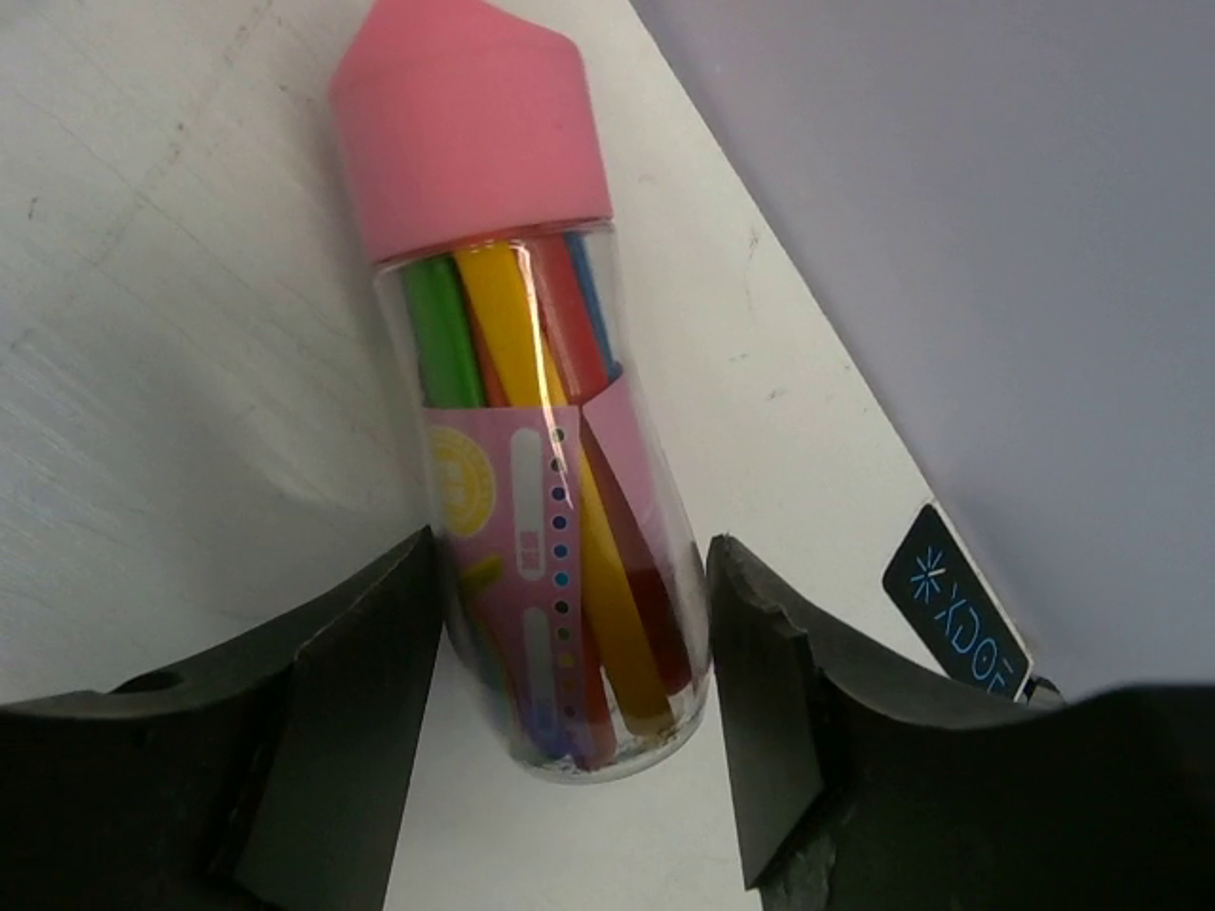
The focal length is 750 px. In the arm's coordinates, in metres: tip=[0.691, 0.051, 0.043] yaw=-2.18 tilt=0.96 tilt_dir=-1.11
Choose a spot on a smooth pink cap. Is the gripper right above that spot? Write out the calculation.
Smooth pink cap: pixel (458, 99)
Spot straight below the gripper: (576, 549)
Error right in the image ≈ -0.034 m
Error up in the image ≈ 0.073 m
Image right, in the arm's axes = (cos(yaw), sin(yaw)) = (cos(-2.18), sin(-2.18)) = (-0.572, -0.820)
Image up, in the arm's axes = (-sin(yaw), cos(yaw)) = (0.820, -0.572)
Move = error right · image right + error up · image up = -0.034 · (-0.572, -0.820) + 0.073 · (0.820, -0.572) = (0.079, -0.014) m
Target = tip + move = (0.691, 0.051) + (0.079, -0.014) = (0.770, 0.037) m
Distance to move = √(0.079² + (-0.014)²) = 0.080 m
Lined up (within 0.02 m)? 0.080 ≥ 0.02, so no
